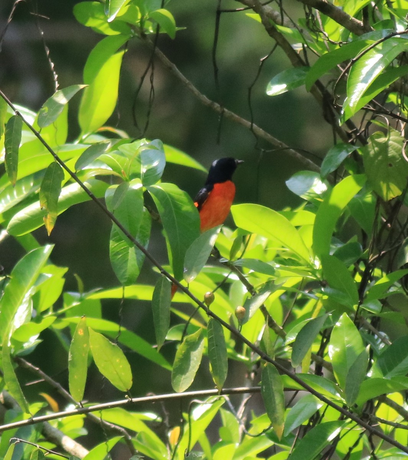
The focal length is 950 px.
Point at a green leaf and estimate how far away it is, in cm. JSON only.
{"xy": [64, 203], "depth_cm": 114.0}
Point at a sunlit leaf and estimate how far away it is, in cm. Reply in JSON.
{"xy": [78, 360], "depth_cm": 104.1}
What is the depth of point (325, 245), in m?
1.164
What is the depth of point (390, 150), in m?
1.165
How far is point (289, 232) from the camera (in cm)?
117.2
